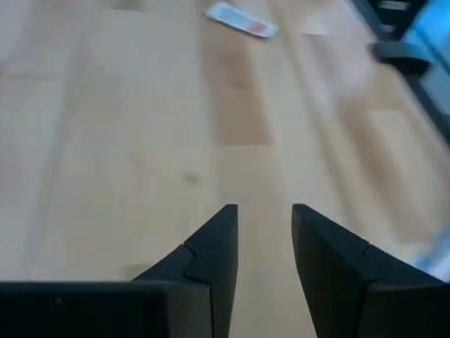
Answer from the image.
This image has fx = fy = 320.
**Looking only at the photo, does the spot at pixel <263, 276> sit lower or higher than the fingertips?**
Lower.

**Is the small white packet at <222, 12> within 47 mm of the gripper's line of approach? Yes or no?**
No.

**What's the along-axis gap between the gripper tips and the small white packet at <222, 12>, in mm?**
241 mm.

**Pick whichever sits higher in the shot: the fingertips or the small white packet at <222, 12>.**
The small white packet at <222, 12>.

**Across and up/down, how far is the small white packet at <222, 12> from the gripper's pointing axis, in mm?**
27 mm left and 92 mm up.

